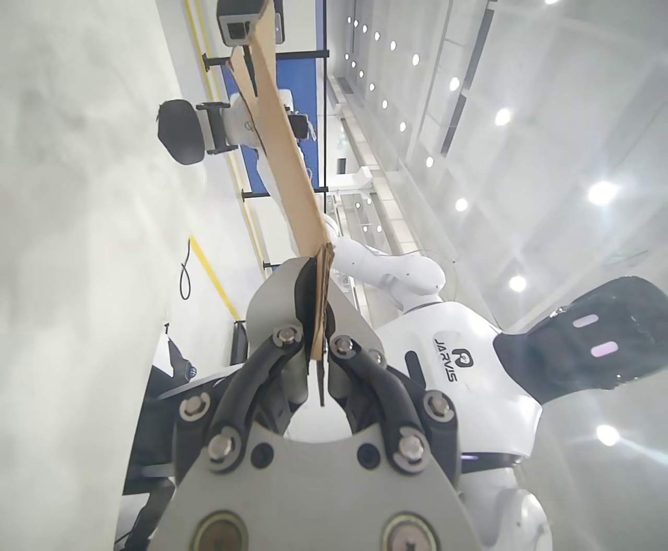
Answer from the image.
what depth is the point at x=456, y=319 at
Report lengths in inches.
It's roughly 18.2 in from the lens.
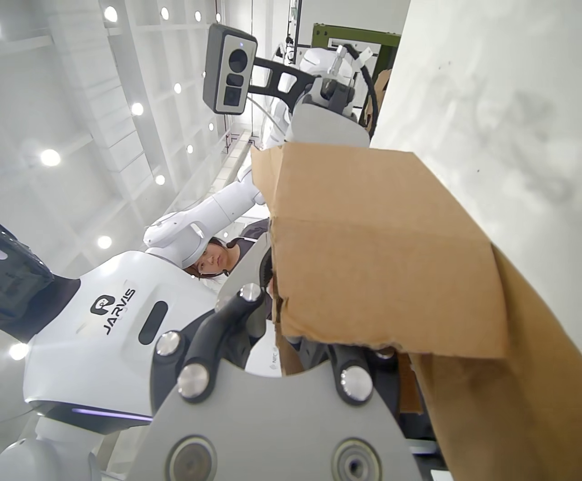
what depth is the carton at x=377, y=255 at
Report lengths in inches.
It's roughly 2.9 in from the lens.
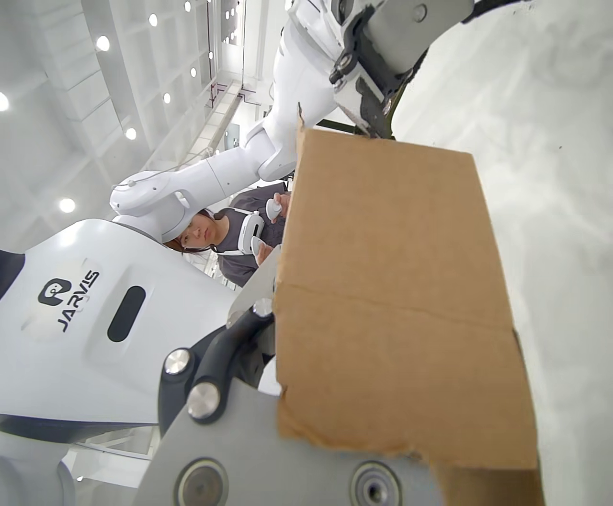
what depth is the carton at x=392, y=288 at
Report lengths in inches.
It's roughly 2.7 in from the lens.
